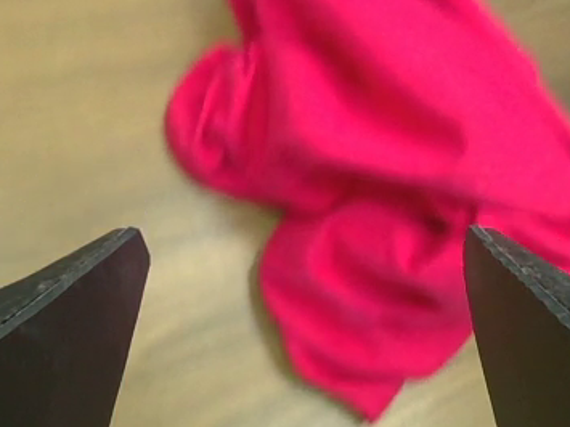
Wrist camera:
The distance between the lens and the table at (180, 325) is 30.4 centimeters.
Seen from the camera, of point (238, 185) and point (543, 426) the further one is point (238, 185).
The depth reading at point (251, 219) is 33.1 centimeters.
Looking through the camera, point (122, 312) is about 14.2 centimeters away.
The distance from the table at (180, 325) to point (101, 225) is 6.0 centimeters.
